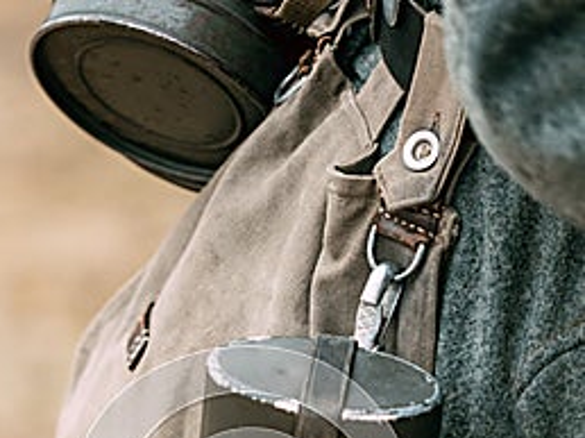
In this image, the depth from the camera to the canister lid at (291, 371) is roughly 1.31 m.
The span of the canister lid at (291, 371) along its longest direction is 0.10 m.
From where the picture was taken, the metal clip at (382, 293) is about 1.34 m away.
